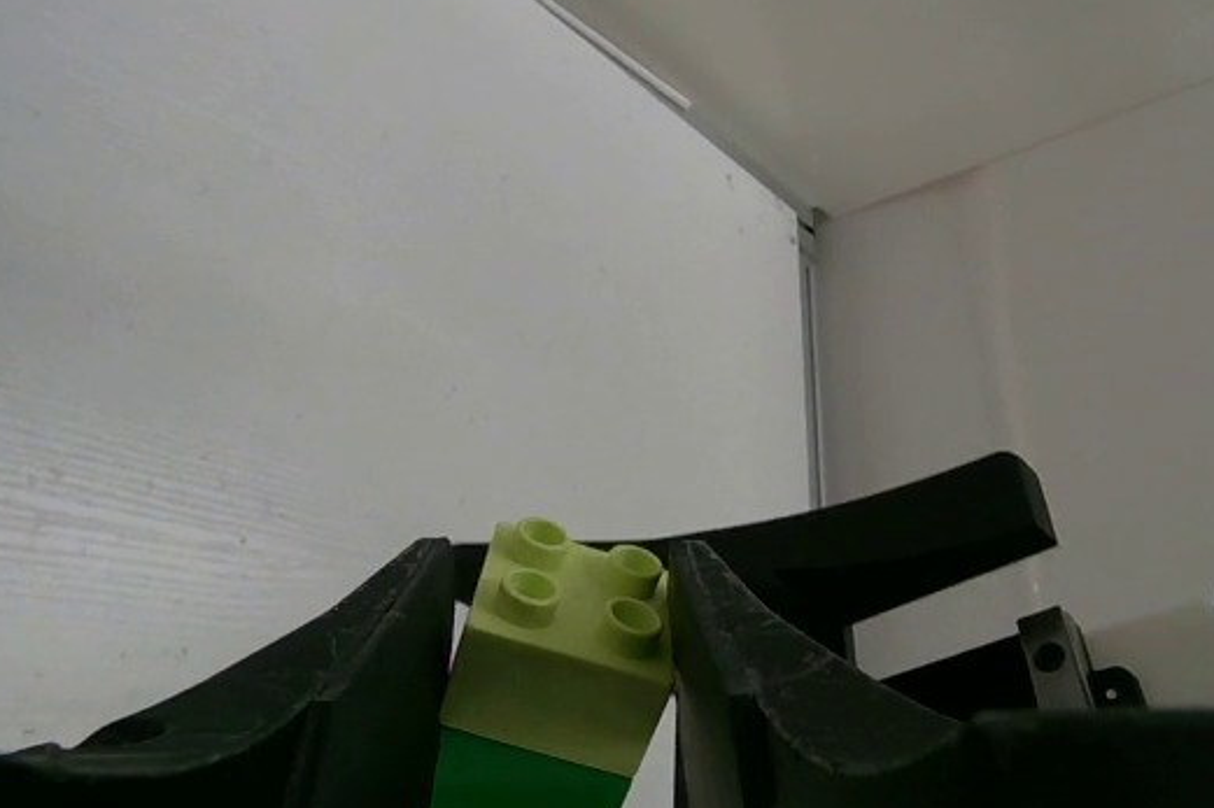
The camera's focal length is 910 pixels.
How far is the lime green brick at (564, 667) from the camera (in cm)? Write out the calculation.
True span: about 3.2 cm
Edges: (540, 751), (598, 552)
Apparent span = sqrt((598 - 540)^2 + (751 - 552)^2) = 207 px
Distance = focal length * true span / apparent span = 910 * 3.2 / 207 = 14.1 cm
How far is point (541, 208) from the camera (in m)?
0.568
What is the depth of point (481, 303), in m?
0.514
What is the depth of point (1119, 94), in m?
0.724
